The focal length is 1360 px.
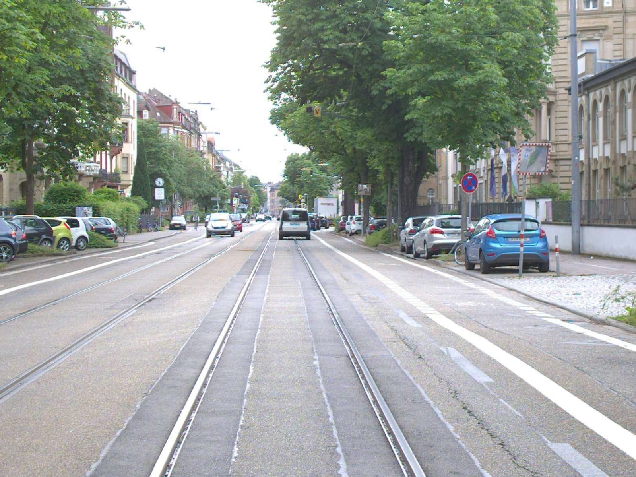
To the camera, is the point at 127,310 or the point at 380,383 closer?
the point at 380,383

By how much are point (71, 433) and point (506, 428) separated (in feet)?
9.93

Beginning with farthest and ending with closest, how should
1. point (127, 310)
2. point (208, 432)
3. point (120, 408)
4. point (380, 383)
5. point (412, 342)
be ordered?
point (127, 310) > point (412, 342) > point (380, 383) > point (120, 408) > point (208, 432)

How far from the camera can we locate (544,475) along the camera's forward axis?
26.0 feet

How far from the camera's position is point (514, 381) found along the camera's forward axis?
12.1m

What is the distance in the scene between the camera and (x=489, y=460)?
8.39 metres

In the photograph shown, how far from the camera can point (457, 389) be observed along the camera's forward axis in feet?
38.3

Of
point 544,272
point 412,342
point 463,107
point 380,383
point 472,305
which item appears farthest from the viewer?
point 463,107

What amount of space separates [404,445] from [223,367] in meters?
4.63

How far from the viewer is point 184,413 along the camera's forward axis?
33.5 feet

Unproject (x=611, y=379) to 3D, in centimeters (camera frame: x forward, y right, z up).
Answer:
(1258, 271, -129)

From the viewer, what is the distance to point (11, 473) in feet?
25.6

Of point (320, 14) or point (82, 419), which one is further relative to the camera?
point (320, 14)

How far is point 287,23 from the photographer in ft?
184

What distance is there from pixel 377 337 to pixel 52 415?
6787mm

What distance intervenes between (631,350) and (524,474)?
760cm

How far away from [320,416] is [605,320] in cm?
1152

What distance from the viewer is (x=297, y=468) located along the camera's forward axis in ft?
26.3

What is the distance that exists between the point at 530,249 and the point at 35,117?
3064cm

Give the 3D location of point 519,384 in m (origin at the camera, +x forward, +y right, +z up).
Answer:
(11.90, 1.76, -1.27)

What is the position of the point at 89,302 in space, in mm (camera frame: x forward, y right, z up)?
(22234, -3735, -1033)

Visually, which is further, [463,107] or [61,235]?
[61,235]

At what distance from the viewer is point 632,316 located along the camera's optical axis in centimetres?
2035
